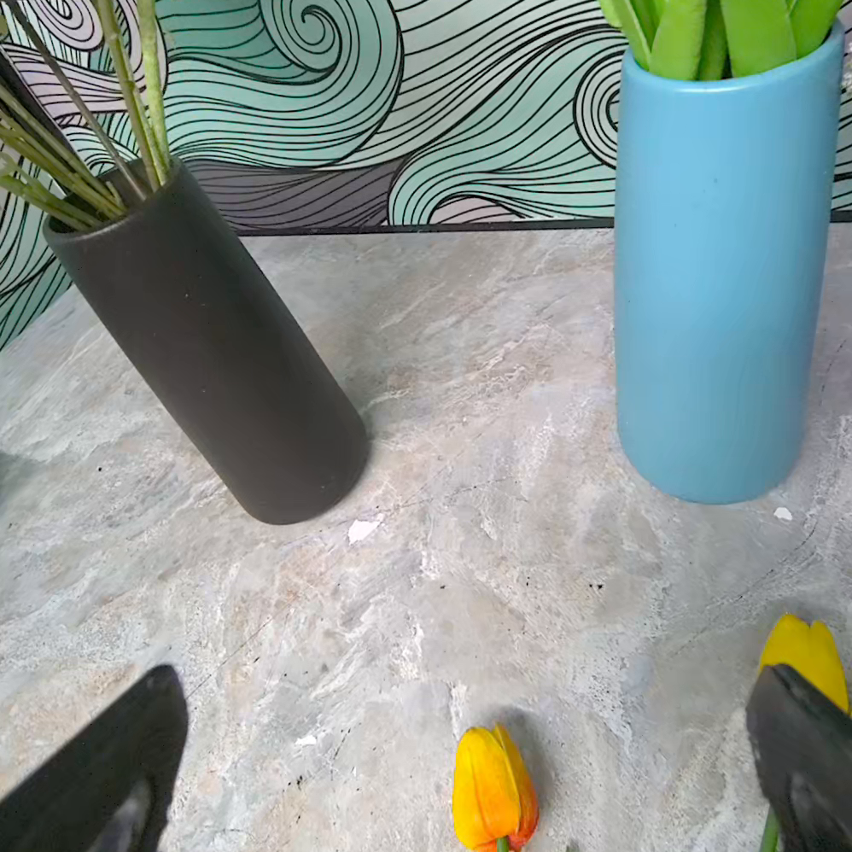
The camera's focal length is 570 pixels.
> How wide do my fingers need to spread to hold the orange-yellow tulip at <492, 802>, in m? A rough figure will do.
0.03
> How far apart, point to point, are the blue vase at <726, 148> and the orange-yellow tulip at <492, 802>, in m? A rough figure will do.
0.25
> Guess how far the orange-yellow tulip at <492, 802> is from the lens. [m] A rough figure will do.
0.23
